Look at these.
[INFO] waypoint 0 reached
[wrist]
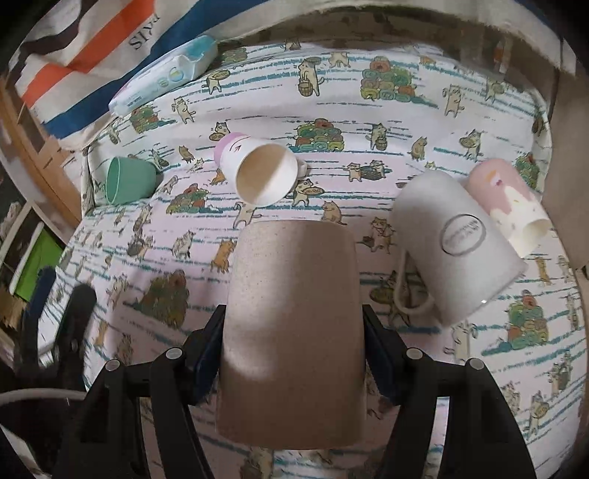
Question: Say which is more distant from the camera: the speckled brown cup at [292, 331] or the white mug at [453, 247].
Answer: white mug

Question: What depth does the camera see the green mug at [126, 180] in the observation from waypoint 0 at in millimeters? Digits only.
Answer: 316

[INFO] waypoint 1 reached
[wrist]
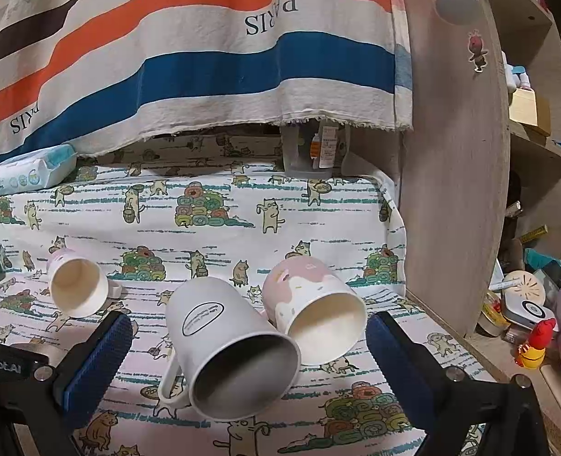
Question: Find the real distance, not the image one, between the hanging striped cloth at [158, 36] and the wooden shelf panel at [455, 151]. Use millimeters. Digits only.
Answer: 407

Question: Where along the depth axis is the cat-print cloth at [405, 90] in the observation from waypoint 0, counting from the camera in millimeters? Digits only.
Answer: 223

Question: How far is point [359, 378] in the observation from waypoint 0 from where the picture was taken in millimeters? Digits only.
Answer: 79

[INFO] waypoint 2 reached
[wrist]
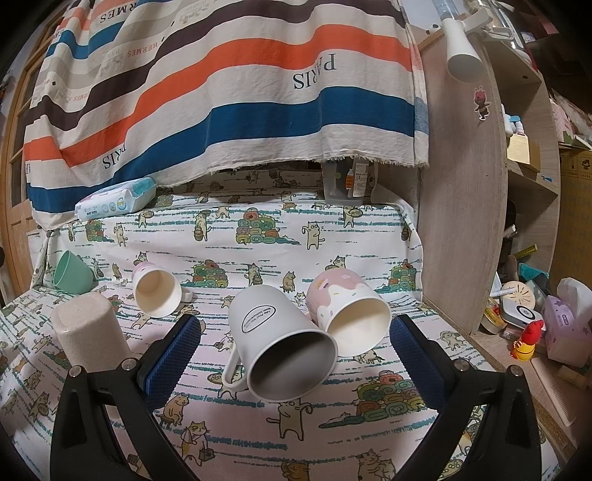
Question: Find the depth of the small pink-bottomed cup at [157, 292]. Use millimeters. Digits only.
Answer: 332

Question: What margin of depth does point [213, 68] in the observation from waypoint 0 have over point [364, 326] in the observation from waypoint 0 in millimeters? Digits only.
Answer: 186

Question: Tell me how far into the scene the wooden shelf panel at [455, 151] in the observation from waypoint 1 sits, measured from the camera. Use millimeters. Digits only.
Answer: 290

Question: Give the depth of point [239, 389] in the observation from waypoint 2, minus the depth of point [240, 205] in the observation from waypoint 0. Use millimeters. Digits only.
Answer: -97

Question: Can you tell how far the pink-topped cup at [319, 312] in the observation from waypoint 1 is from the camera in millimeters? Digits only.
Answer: 277

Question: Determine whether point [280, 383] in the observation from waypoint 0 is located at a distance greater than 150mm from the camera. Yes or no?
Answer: no

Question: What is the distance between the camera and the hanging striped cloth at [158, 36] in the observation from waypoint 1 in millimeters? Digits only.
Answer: 285

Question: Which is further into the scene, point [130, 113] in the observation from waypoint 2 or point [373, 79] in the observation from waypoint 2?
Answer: point [130, 113] in the observation from waypoint 2

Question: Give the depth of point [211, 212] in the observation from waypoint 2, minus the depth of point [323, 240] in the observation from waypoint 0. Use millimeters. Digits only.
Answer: 272

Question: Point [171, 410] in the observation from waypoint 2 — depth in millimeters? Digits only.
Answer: 148

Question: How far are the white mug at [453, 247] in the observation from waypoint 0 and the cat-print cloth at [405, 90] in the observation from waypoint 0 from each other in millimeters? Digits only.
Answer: 224

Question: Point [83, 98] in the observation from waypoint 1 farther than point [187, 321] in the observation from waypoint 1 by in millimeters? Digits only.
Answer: 155

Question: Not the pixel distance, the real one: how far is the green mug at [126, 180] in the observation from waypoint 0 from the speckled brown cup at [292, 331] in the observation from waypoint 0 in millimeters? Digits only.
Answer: 404

